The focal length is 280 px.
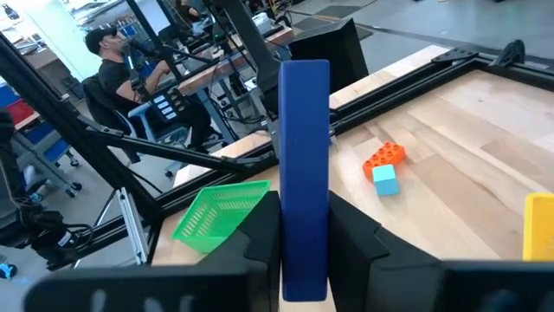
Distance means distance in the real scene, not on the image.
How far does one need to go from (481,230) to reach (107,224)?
713 mm

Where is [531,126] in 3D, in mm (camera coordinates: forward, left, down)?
(376, -348, -36)

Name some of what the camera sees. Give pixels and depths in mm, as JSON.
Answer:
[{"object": "purple block", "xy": [304, 173], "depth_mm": 83}]

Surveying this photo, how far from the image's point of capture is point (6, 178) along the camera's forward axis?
55.6cm

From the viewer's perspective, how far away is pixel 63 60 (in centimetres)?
428.8

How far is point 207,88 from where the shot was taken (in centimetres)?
171.7

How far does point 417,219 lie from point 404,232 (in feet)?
0.080

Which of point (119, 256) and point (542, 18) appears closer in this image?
point (119, 256)

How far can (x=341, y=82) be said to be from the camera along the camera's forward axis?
2387mm

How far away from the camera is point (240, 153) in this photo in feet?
2.168

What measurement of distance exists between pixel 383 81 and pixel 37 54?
5382 millimetres

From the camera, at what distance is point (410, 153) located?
0.435 metres

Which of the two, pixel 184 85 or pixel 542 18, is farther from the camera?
pixel 542 18

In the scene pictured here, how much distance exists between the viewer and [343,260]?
75 mm

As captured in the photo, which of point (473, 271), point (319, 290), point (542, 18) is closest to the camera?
point (473, 271)

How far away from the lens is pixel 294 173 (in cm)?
8.3

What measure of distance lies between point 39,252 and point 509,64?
978 mm

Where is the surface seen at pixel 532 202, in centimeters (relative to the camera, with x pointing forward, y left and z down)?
(24.2, -22.6, 4.3)
